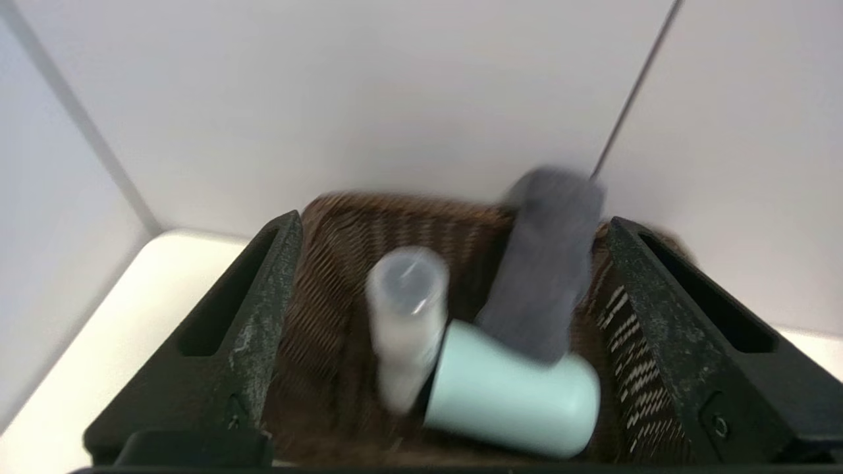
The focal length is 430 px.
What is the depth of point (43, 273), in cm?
32.8
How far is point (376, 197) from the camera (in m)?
0.342
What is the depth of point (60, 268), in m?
0.342
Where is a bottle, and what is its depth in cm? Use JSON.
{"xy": [408, 275], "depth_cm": 23.7}
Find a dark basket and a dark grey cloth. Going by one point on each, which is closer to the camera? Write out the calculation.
Dark basket: pixel (329, 423), depth: about 31.2 cm
Dark grey cloth: pixel (540, 287), depth: about 27.9 cm
Depths: 27.9 < 31.2
Closer to the camera: dark grey cloth
